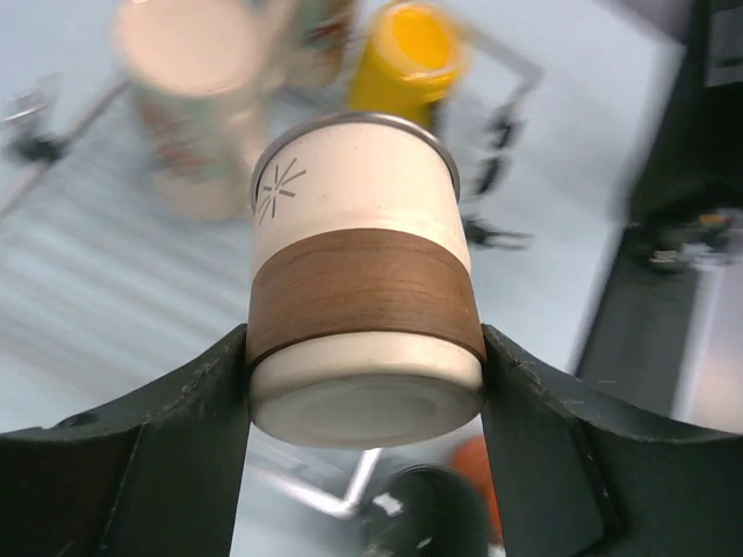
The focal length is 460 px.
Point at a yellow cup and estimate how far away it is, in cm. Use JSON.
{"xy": [416, 52], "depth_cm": 35.3}
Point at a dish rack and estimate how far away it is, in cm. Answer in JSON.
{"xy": [120, 289], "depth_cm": 36.0}
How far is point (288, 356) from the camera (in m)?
0.106
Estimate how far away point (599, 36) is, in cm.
60.6
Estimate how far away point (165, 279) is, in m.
0.371
